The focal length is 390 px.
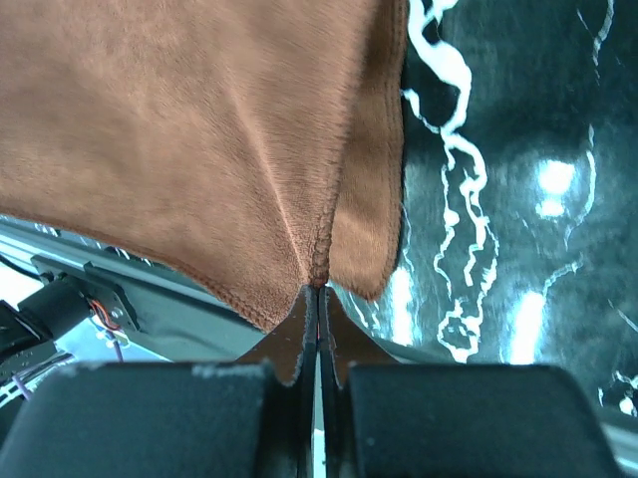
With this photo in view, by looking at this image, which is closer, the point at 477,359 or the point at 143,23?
the point at 143,23

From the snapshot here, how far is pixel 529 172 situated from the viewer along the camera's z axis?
16.1cm

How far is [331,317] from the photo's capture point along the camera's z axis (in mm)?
108

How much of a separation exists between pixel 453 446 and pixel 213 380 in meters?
0.02

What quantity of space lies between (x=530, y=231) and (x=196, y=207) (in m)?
0.18

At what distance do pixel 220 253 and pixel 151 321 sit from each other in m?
0.28

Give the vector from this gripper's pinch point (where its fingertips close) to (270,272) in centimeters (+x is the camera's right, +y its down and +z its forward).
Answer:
(-2.7, -0.3, 6.8)

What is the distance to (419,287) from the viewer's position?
22.6 cm

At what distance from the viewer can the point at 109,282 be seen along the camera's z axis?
45.2 centimetres

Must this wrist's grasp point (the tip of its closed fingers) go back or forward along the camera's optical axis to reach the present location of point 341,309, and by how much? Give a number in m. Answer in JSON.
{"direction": "back", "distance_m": 0.033}

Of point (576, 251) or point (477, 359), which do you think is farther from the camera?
point (477, 359)

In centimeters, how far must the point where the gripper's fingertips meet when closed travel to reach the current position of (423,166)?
8.2

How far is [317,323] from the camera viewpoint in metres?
0.11

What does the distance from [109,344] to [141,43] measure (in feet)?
1.62

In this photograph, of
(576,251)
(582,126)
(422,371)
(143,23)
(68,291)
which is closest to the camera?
(422,371)

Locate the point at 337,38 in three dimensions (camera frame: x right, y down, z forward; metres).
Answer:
(0.006, -0.085, 0.161)

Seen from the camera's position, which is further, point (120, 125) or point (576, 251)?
point (120, 125)

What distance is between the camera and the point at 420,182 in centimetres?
18.9

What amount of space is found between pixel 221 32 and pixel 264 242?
10.6cm

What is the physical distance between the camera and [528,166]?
160 mm

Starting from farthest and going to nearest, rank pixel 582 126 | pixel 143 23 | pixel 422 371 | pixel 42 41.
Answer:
pixel 42 41 → pixel 143 23 → pixel 582 126 → pixel 422 371

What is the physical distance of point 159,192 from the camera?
0.26 metres

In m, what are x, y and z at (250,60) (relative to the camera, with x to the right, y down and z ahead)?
(-0.034, -0.086, 0.182)

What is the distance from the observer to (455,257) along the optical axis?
0.20 metres

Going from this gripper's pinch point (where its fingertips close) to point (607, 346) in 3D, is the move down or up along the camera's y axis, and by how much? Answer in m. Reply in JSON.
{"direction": "down", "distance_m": 0.030}

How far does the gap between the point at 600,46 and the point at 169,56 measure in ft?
0.65

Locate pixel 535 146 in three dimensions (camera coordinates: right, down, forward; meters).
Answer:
(0.085, -0.039, 0.155)
